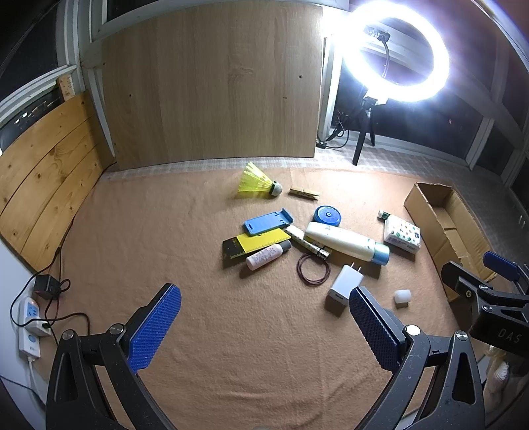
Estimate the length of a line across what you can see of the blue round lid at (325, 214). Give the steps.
True size ≈ 5.0 cm
Endpoints: (314, 211), (341, 218)
Apparent size = √((341 − 314)² + (218 − 211)²) = 28 px
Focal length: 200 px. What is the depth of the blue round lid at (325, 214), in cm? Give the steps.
Distance = focal length × true size / apparent size = 200 × 5.0 / 28 = 35.7 cm
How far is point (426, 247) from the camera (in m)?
0.32
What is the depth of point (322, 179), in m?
0.44
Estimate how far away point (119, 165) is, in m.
0.46
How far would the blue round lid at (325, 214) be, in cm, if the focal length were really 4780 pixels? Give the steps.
Distance = focal length × true size / apparent size = 4780 × 5.0 / 28 = 853.6 cm
